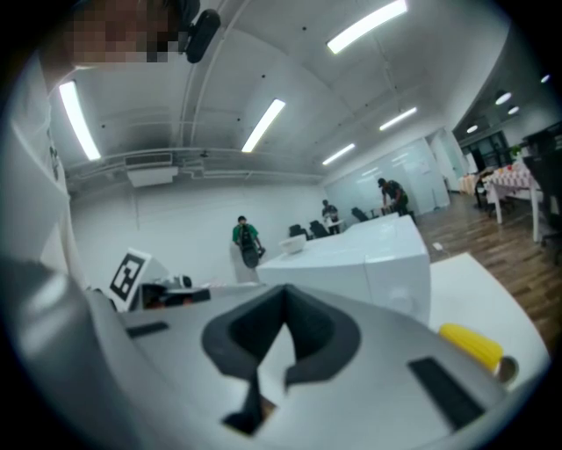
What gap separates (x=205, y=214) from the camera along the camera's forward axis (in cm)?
280.6

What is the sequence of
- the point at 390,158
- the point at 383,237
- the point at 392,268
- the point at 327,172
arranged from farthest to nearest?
the point at 327,172 → the point at 390,158 → the point at 383,237 → the point at 392,268

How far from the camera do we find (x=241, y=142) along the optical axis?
3207 millimetres

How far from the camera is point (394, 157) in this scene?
342.7 centimetres

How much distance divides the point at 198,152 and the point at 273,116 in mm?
1947

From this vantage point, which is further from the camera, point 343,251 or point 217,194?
point 217,194

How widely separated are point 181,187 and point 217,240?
153.2 centimetres

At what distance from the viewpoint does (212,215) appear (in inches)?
114.11

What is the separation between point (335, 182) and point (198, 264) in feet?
18.458

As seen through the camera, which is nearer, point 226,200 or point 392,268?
point 392,268

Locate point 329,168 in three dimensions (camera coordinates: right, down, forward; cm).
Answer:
(204.7, -237.2, 549.3)

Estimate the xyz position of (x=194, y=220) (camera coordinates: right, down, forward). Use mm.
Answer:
(-1993, -29, 2626)

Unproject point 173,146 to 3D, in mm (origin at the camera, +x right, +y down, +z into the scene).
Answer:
(-2238, -1524, 2001)

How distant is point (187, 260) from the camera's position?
7.606ft

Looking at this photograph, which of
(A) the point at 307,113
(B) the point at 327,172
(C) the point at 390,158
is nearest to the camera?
(A) the point at 307,113

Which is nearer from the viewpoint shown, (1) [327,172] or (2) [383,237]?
(2) [383,237]

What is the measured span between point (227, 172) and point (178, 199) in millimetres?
1292

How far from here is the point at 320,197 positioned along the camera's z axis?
558.2cm

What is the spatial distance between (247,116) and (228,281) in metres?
3.701

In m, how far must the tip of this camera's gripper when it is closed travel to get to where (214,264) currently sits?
3.051

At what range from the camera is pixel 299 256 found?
398 mm

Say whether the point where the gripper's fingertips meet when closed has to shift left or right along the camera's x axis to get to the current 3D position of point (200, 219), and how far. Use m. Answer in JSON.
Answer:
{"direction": "left", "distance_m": 1.880}

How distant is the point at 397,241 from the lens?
0.665 feet

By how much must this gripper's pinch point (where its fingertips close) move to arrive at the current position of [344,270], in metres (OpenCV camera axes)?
(0.123, 0.040, 0.124)

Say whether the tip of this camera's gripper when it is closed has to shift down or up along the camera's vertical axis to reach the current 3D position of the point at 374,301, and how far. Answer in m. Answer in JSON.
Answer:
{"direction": "down", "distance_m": 0.083}

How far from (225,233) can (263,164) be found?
2.440 meters

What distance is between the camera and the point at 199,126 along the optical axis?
7.072ft
